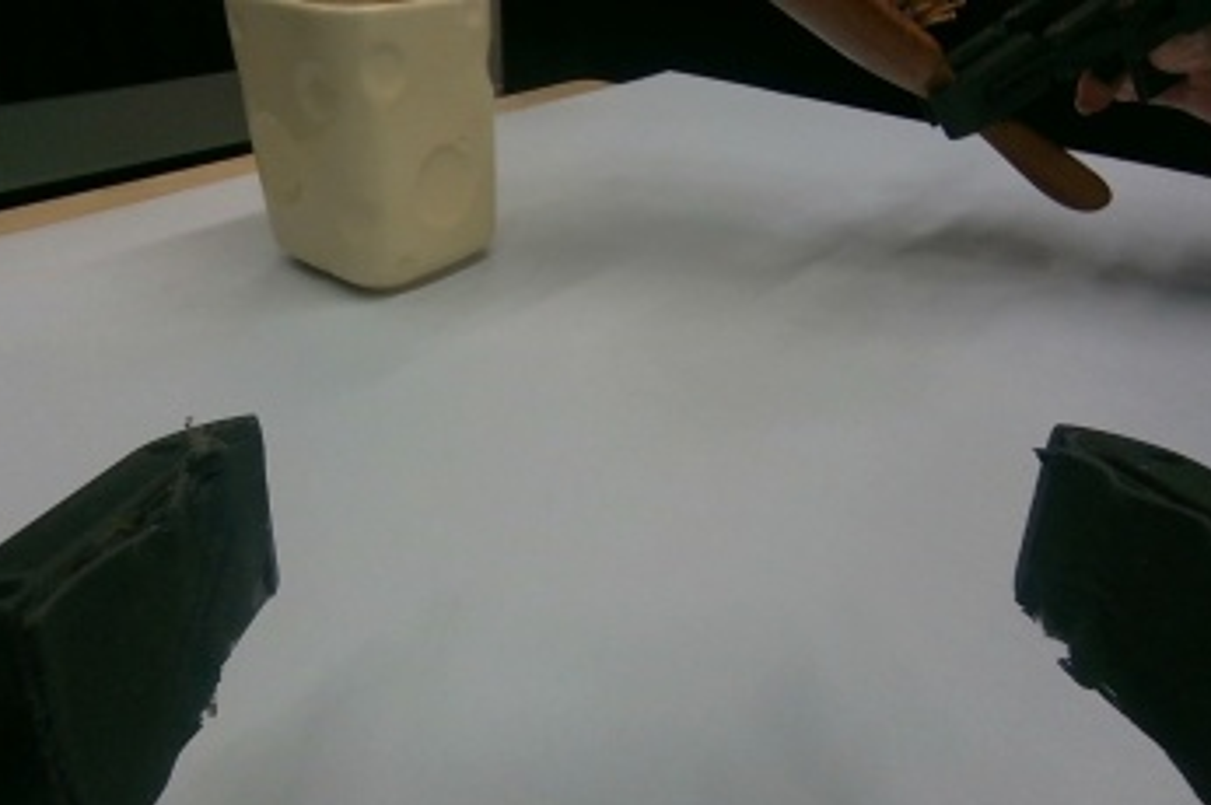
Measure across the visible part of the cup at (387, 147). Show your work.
Actual size ≈ 9.9 cm
Opposite edges: (253, 147), (495, 147)
Apparent size = 495 - 253 = 242 px
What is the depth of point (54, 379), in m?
0.27
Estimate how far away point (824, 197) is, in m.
0.44
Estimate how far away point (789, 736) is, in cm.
16.5
